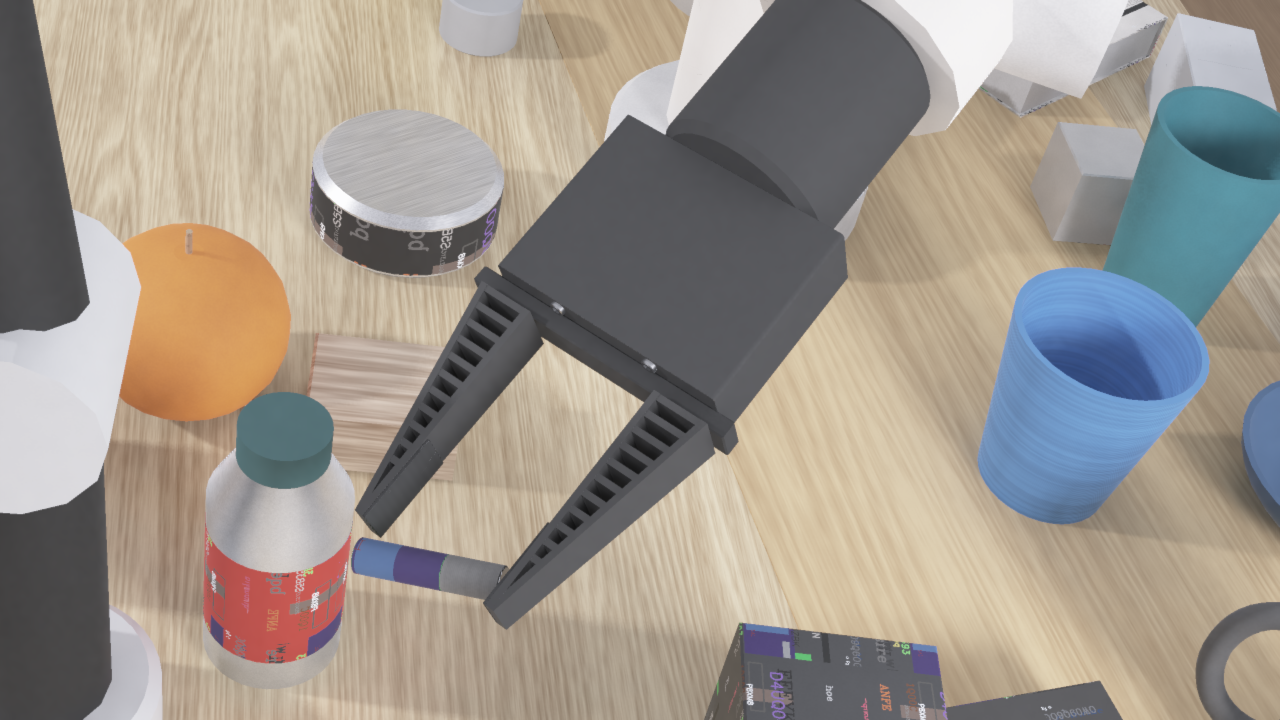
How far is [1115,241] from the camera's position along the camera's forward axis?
0.825 m

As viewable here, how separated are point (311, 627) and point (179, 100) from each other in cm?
34.1

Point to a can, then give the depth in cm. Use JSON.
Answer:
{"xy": [405, 193], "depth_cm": 75.2}

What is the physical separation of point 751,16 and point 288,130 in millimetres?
232

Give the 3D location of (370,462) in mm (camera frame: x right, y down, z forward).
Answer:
(-105, 40, 674)

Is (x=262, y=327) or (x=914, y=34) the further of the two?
(x=262, y=327)

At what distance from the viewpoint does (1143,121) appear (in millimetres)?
974

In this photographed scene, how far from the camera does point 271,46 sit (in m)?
0.872

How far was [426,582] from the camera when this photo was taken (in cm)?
48.1

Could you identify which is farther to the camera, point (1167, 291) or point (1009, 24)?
point (1167, 291)

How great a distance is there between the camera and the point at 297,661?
0.594 metres

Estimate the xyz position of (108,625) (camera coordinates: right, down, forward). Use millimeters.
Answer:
(-163, 81, 530)

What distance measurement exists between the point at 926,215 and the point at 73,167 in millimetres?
409

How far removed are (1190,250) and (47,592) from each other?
0.525 meters

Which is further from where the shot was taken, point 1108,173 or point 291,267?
point 1108,173

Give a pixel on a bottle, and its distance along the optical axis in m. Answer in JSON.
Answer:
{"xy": [277, 545], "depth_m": 0.549}

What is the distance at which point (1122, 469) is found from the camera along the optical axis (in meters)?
0.703

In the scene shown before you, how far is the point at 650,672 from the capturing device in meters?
0.635

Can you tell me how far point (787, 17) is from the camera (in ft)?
1.708
